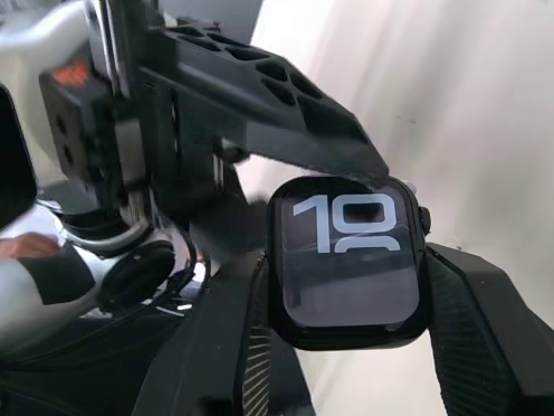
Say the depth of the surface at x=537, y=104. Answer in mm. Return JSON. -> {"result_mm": 149}
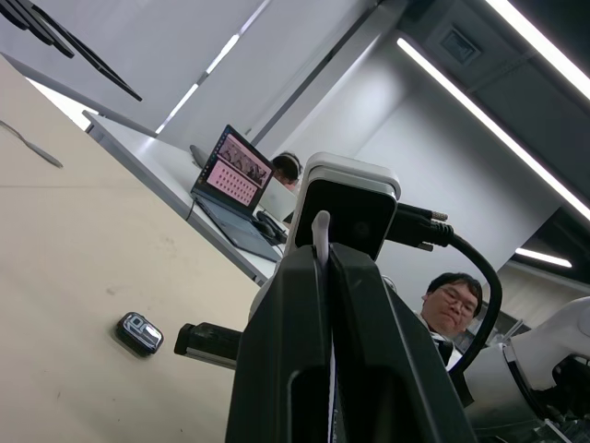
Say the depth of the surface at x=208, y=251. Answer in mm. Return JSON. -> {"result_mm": 680}
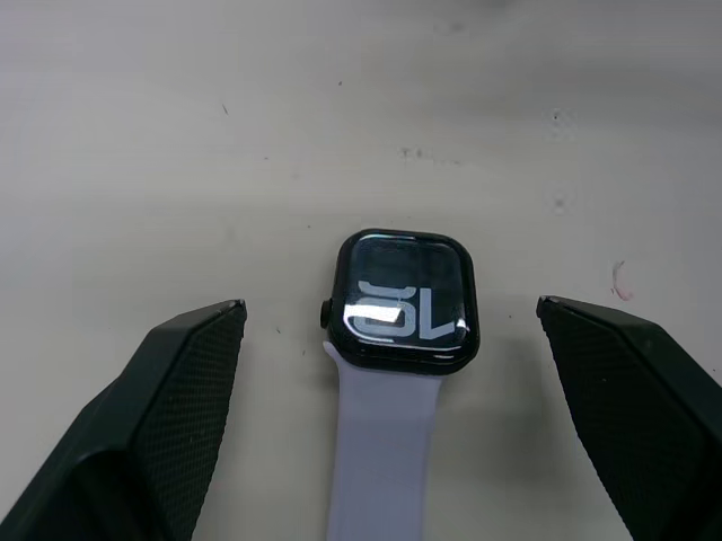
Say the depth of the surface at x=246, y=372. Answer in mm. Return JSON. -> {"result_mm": 107}
